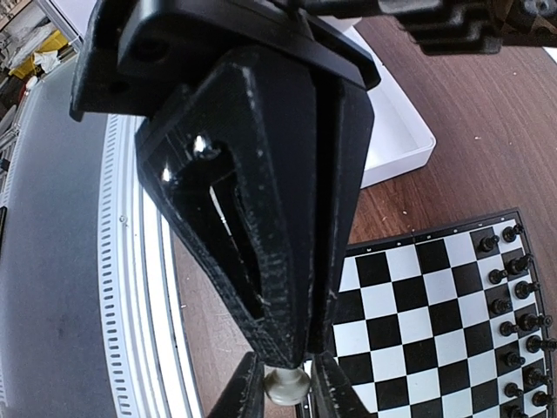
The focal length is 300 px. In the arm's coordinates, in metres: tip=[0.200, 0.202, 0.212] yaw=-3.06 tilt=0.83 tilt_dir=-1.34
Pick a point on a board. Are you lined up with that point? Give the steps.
Board: at (419, 344)
Where the gripper would land if lowered vertically: (287, 365)
Error right in the image ≈ 0.096 m
Error up in the image ≈ -0.013 m (measured in the arm's xy plane; from this camera angle, the point appears above the landing spot)
Image right, in the arm's axes = (cos(yaw), sin(yaw)) = (cos(-3.06), sin(-3.06)) = (-0.997, -0.082)
Image up, in the arm's axes = (-sin(yaw), cos(yaw)) = (0.082, -0.997)
Move = error right × image right + error up × image up = 0.096 × (-0.997, -0.082) + (-0.013) × (0.082, -0.997) = (-0.097, 0.005) m
Goal = tip + move = (0.200, 0.202) + (-0.097, 0.005) = (0.103, 0.207) m
Distance to move = √((-0.097)² + 0.005²) = 0.097 m
Lined up (within 0.02 m)? 0.097 ≥ 0.02, so no
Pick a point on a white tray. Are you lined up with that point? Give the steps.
White tray: at (403, 141)
Where the gripper would land if lowered vertically: (287, 365)
Error right in the image ≈ 0.114 m
Error up in the image ≈ 0.216 m
Image right, in the arm's axes = (cos(yaw), sin(yaw)) = (cos(-3.06), sin(-3.06)) = (-0.997, -0.082)
Image up, in the arm's axes = (-sin(yaw), cos(yaw)) = (0.082, -0.997)
Move = error right × image right + error up × image up = 0.114 × (-0.997, -0.082) + 0.216 × (0.082, -0.997) = (-0.096, -0.225) m
Goal = tip + move = (0.200, 0.202) + (-0.096, -0.225) = (0.104, -0.023) m
Distance to move = √((-0.096)² + (-0.225)²) = 0.245 m
Lined up (within 0.02 m)? 0.245 ≥ 0.02, so no
